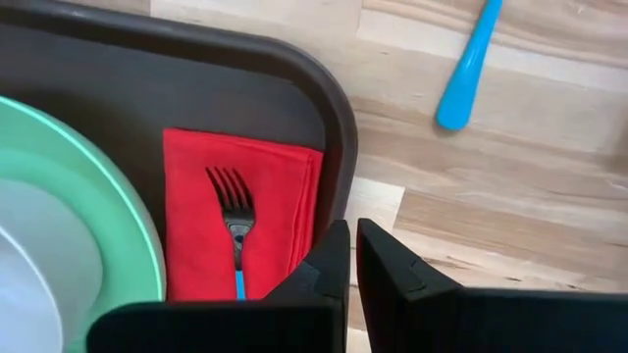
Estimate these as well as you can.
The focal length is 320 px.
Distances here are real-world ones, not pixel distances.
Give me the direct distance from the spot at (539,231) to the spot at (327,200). 14.7cm
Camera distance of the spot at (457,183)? 21.5cm
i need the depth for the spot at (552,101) 19.1cm
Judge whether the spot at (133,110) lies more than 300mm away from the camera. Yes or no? No
